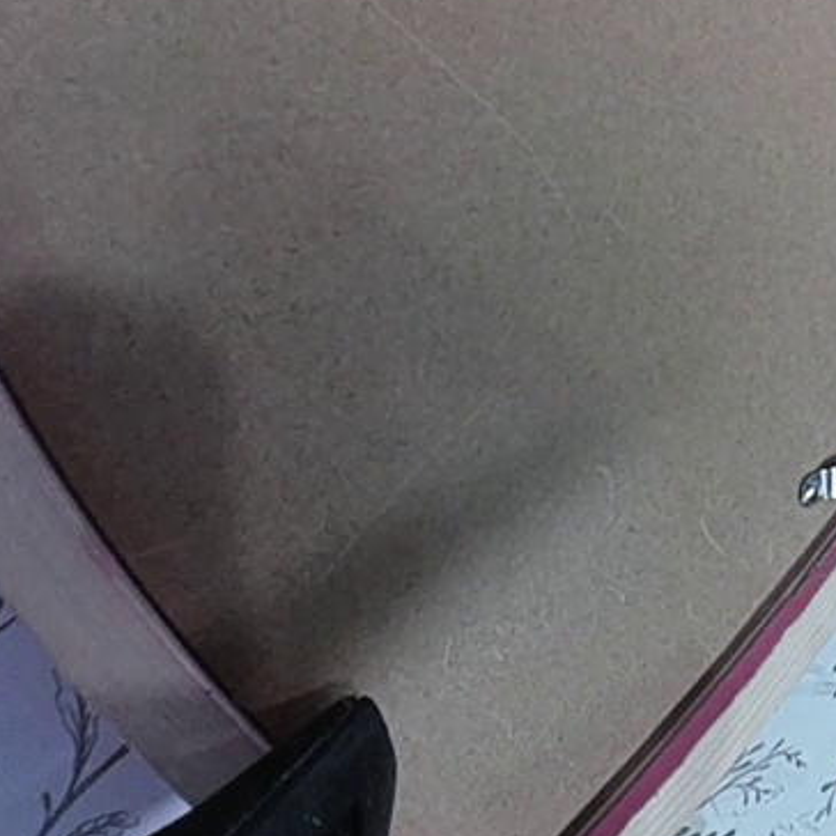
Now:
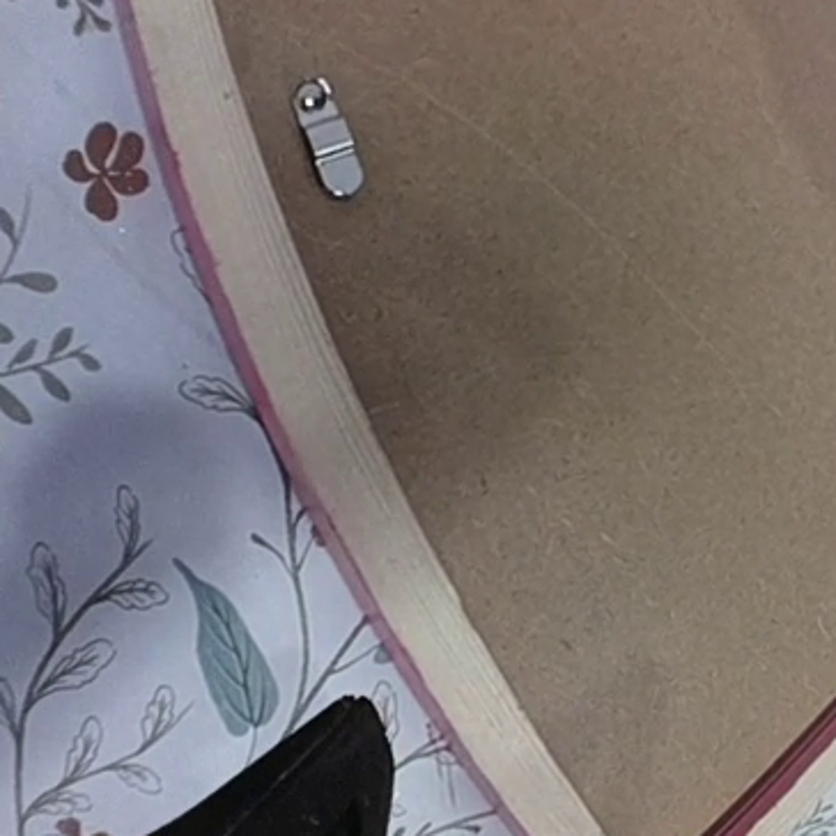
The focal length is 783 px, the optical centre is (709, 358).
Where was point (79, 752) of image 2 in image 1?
out of view
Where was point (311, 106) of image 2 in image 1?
out of view
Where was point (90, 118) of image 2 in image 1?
out of view
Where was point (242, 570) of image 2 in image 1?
out of view
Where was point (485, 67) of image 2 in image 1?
out of view
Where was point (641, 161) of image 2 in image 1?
out of view
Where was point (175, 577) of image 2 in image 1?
out of view
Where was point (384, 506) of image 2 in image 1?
out of view
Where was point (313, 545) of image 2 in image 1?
out of view
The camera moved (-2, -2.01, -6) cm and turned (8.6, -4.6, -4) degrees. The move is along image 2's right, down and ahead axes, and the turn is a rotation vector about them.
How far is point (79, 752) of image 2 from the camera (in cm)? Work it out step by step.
In image 1: out of view, so can't triangulate
Estimated depth ≈ 9.6 cm
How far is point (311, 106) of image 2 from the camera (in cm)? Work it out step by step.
In image 1: out of view, so can't triangulate
Estimated depth ≈ 12.3 cm
